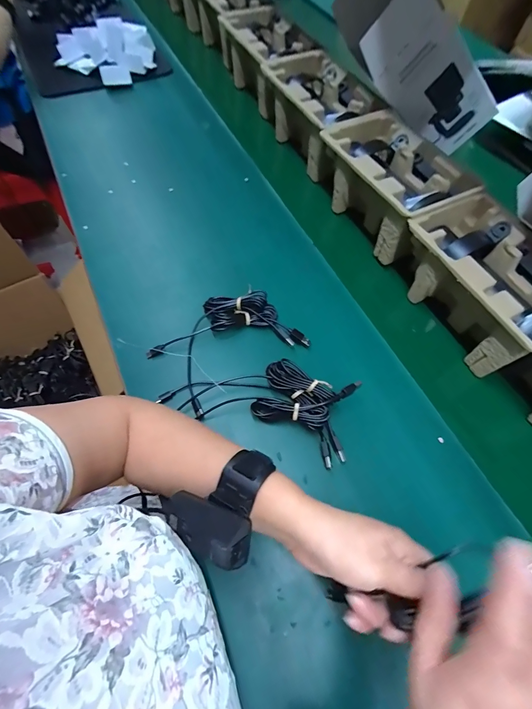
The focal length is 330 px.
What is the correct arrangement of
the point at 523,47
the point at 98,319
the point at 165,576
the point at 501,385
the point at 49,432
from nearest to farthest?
the point at 165,576 < the point at 49,432 < the point at 501,385 < the point at 98,319 < the point at 523,47

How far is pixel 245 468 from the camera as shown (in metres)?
0.27

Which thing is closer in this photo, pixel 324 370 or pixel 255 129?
pixel 324 370

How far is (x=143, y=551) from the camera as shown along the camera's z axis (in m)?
0.20

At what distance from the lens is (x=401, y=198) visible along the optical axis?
18.07 inches

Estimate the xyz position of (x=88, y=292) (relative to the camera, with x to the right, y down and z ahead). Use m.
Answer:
(-0.491, -0.170, 0.909)

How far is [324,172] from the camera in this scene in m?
0.61

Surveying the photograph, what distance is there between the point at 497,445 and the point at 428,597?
34.5cm

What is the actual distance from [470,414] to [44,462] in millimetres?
534

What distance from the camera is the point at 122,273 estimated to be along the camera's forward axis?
2.098ft

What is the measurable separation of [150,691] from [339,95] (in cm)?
81.3

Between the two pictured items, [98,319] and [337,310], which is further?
[98,319]

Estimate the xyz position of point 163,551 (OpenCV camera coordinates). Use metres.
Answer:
(-0.065, 0.124, 0.208)

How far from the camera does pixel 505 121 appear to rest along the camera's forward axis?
2.154 ft

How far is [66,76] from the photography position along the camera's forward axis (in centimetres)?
81.2

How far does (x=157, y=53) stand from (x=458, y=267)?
90.5 centimetres

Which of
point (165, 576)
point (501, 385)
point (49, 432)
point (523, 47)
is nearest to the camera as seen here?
point (165, 576)

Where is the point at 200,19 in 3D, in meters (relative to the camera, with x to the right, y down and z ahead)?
(-0.167, -0.853, 0.837)

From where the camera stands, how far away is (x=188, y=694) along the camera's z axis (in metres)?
0.17

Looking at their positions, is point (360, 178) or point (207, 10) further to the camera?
point (207, 10)

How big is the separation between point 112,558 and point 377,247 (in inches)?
20.13

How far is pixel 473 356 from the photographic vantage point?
44.5cm

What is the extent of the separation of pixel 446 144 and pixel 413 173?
0.20m
